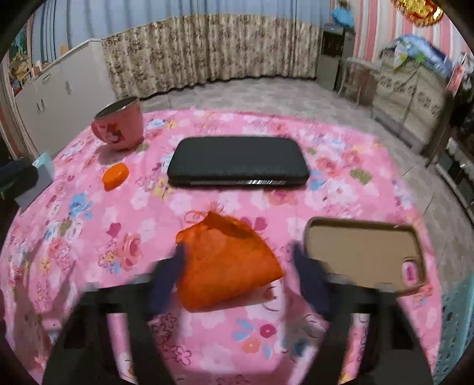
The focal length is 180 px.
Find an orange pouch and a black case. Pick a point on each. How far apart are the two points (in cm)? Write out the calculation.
Orange pouch: at (225, 261), depth ≈ 10.9 cm
Black case: at (237, 161), depth ≈ 18.8 cm
Offset across the image ≈ 7.6 cm
Depth offset = 18.8 − 10.9 = 7.9 cm
Distance = √(offset across the image² + depth offset²) = √(7.6² + 7.9²) = 11.0 cm
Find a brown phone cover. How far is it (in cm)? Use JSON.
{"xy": [363, 254], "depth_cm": 12.6}
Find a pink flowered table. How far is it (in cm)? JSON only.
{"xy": [88, 237], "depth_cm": 14.1}
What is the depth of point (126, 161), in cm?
21.8
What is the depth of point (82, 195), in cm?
18.1
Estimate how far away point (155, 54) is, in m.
1.39
